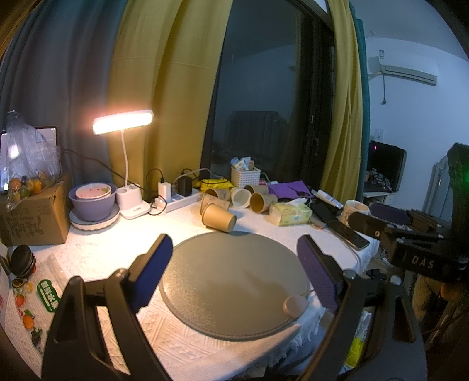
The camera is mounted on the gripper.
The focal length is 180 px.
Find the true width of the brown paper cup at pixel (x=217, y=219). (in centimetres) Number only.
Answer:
5.6
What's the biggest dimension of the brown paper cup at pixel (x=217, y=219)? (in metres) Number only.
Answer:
0.094
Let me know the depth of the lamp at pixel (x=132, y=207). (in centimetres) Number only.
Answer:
51.7
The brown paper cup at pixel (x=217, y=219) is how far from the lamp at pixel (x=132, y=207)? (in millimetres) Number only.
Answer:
290
